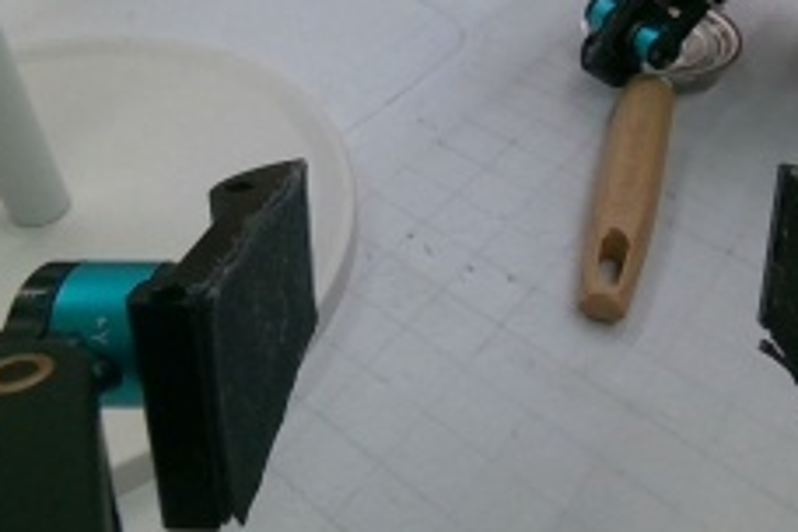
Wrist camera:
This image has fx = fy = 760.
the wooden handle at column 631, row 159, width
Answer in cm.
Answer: 2.1
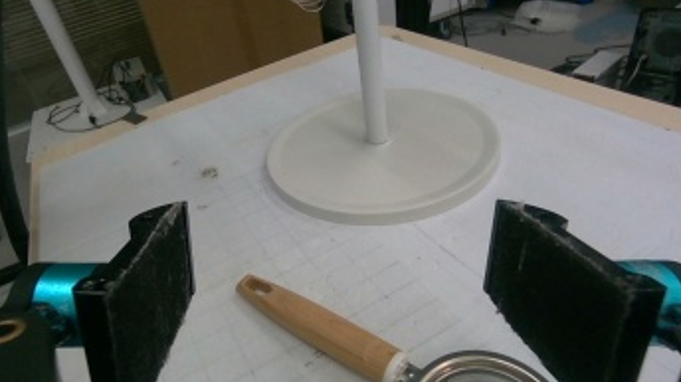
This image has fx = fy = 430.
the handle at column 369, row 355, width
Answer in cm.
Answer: 2.1
